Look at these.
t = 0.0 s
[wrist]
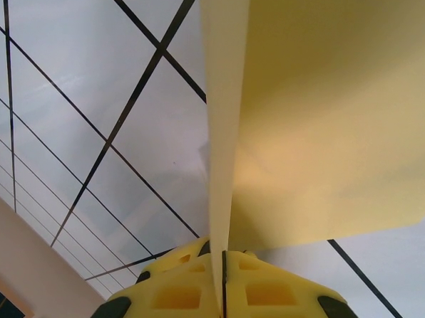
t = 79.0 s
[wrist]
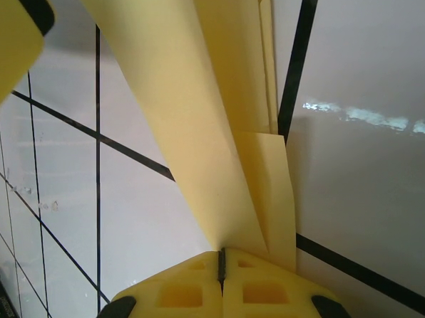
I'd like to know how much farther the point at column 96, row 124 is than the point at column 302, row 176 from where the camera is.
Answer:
7.1cm
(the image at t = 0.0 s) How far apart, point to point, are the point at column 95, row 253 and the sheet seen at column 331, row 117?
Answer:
40.7cm
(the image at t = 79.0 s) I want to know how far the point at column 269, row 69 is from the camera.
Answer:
7.3cm
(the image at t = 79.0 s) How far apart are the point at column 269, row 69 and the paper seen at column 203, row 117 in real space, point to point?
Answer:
2.4cm
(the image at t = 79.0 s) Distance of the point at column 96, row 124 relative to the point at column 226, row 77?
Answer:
9.1cm
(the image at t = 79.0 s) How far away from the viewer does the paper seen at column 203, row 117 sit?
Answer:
8.5cm
